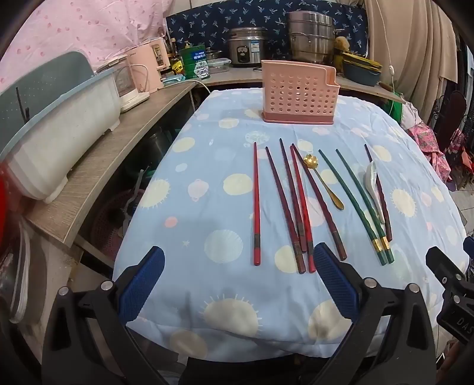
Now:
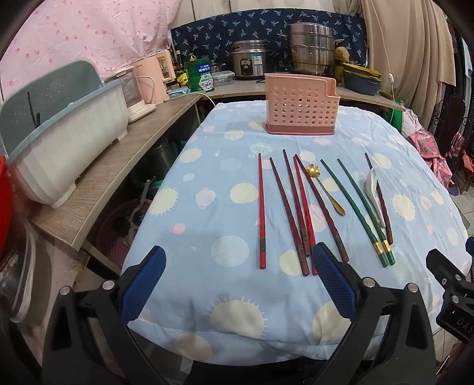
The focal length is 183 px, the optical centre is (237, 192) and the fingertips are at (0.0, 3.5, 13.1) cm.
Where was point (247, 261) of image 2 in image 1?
[241, 256]
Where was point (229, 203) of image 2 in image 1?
[223, 195]
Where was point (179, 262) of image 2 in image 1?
[172, 258]
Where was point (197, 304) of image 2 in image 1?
[193, 303]
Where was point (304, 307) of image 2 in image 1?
[300, 306]
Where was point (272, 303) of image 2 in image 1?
[268, 302]
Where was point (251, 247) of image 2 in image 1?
[245, 242]
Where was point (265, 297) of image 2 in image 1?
[261, 295]
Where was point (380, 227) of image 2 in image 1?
[379, 222]
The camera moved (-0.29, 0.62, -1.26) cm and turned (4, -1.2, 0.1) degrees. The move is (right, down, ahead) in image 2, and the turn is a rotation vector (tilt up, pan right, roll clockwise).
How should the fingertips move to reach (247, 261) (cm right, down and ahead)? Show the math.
Match in image 1: (241, 256)
Lens distortion: too large to triangulate
Depth by eye ≈ 21.5 cm
Right of the camera ≈ 1.2 cm
Down from the camera ≈ 8.6 cm
From the fingertips = (right, down, depth) - fingertips = (1.2, 8.6, 21.5) - (0.0, 3.5, 13.1) = (1.2, 5.1, 8.4) cm
Would closing now pinch that exact spot? no
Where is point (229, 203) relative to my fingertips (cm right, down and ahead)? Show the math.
Match in image 1: (223, 195)
Lens distortion: small
Without the rotation = (223, 195) rotated by (-4, 1.2, -0.1) degrees = (227, 208)
Shift in y = 208 - 203 = 5 px, too small to triangulate
Depth by eye ≈ 28.7 cm
Right of the camera = (x - centre x) × depth / focal length = (229 - 237) × 28.7 / 183 = -1.3 cm
Down from the camera = (y - centre y) × depth / focal length = (203 - 192) × 28.7 / 183 = 1.7 cm
From the fingertips = (right, down, depth) - fingertips = (-1.3, 1.7, 28.7) - (0.0, 3.5, 13.1) = (-1.3, -1.8, 15.6) cm
Would closing now pinch that exact spot? no
